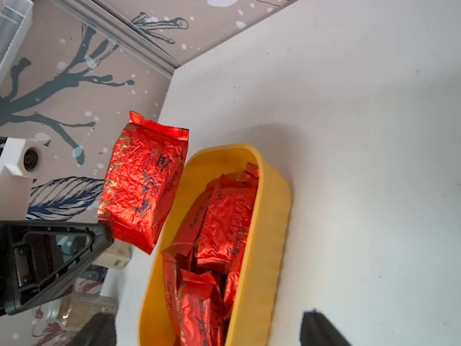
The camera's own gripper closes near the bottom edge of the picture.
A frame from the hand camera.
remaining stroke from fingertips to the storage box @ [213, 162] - 28 cm
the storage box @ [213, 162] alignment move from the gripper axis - 1 cm to the right / 9 cm down
